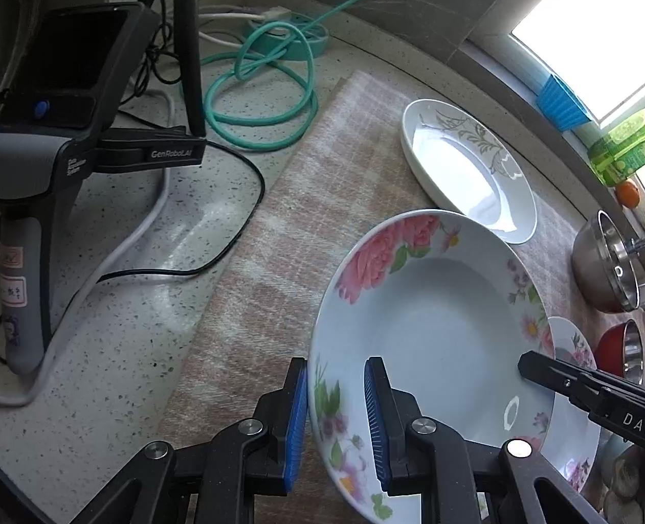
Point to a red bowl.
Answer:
[620,349]

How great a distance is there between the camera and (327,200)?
23.1 centimetres

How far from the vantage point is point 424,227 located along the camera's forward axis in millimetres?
162

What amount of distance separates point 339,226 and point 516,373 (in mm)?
163

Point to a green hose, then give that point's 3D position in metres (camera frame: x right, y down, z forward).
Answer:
[262,84], at (-0.069, -0.200, 0.309)

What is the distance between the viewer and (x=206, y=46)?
309mm

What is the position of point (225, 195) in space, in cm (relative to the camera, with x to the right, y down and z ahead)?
(-7.7, -5.4, 23.9)

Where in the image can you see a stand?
(37, 191)

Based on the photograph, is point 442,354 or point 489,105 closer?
point 442,354

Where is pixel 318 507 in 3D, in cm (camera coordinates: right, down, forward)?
(-0.4, 14.6, 14.6)

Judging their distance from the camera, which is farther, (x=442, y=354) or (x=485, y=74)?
(x=485, y=74)

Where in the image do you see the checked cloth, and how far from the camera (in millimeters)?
(303, 211), 220 millimeters

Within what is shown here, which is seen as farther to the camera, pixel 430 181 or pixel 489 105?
pixel 489 105

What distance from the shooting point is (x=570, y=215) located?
470 millimetres

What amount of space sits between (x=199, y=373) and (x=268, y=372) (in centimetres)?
4.0

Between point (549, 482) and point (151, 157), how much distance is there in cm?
22.0

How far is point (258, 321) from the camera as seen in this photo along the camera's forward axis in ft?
0.588

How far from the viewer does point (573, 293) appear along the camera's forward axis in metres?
0.310

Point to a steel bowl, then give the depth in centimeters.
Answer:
[599,268], 26.8 centimeters

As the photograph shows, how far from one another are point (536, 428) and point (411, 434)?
0.151 meters

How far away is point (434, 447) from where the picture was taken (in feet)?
0.209

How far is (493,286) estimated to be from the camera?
0.602 ft
